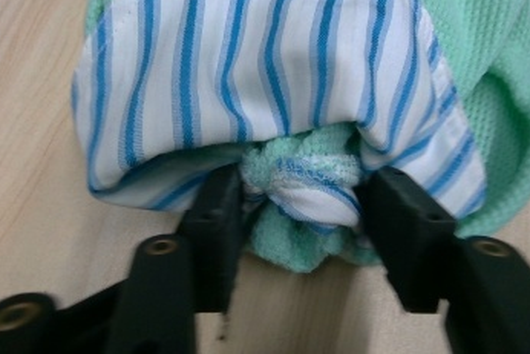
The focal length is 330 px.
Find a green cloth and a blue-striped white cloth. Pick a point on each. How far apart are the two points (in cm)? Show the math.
Green cloth: at (484, 16), depth ≈ 9.4 cm
Blue-striped white cloth: at (236, 66), depth ≈ 7.9 cm
Offset in the image plane ≈ 7.2 cm
Depth offset = 9.4 − 7.9 = 1.5 cm
Distance = √(offset in the image plane² + depth offset²) = √(7.2² + 1.5²) = 7.4 cm
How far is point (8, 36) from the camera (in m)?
0.127
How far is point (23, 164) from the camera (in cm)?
11.5
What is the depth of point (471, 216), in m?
0.099
